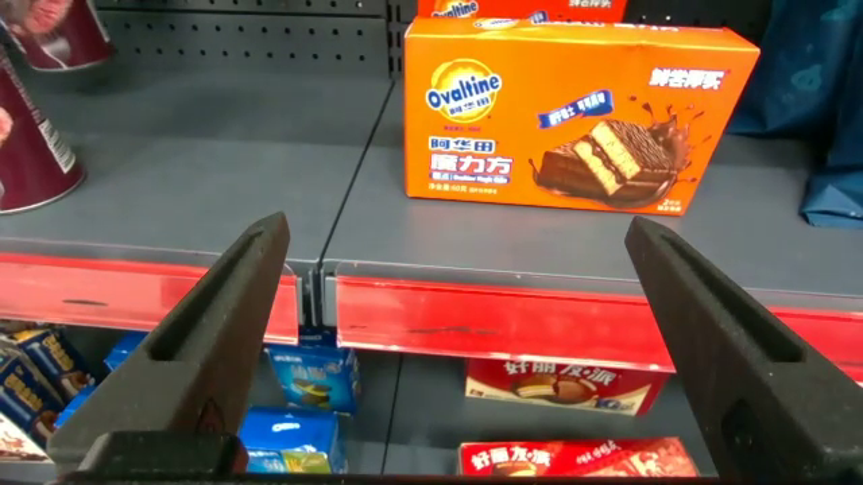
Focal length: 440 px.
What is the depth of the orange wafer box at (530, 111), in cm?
23.9
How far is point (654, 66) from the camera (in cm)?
22.4
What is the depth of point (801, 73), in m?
0.329
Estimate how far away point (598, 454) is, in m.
0.478
